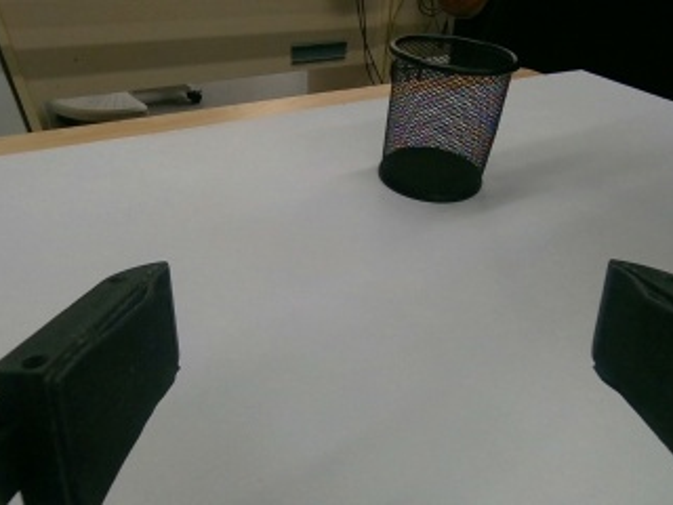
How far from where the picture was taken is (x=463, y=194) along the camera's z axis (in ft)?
1.122

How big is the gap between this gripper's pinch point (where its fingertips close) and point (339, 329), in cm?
12.4

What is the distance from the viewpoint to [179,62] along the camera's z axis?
4.512ft

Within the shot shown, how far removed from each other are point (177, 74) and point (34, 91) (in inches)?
15.25

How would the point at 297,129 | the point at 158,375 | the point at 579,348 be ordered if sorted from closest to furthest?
1. the point at 158,375
2. the point at 579,348
3. the point at 297,129

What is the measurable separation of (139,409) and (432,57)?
1.091ft

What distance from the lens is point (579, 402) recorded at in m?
0.204

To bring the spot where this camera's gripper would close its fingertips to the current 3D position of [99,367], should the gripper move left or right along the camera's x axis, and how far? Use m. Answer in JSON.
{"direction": "left", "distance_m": 0.044}

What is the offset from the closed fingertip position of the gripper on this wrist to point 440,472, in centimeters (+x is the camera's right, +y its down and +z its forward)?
(3.1, 7.8, 6.2)

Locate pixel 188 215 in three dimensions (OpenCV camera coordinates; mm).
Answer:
(-100, -25, 309)

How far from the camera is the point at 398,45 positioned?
0.323 metres

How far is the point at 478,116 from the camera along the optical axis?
1.000 ft

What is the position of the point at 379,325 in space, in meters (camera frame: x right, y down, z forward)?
(0.022, 0.038, 0.237)

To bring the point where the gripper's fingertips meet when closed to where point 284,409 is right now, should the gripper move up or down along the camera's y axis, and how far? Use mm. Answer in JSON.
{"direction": "down", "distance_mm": 59}

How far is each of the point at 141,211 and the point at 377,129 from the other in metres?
0.237

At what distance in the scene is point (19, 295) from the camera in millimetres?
240

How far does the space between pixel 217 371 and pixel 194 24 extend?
138.4 centimetres

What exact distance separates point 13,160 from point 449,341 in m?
0.356

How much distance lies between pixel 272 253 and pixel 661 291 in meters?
0.224

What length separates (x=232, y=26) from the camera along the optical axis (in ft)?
4.552

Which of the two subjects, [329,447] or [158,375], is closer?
[158,375]

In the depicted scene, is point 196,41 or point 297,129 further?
point 196,41

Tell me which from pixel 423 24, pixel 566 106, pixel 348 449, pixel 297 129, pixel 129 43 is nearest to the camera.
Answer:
pixel 348 449

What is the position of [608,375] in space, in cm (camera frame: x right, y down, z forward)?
(5.3, 2.4, 8.8)

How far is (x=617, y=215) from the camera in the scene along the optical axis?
1.104 ft

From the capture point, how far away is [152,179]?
0.343 meters

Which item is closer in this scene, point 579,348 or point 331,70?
point 579,348
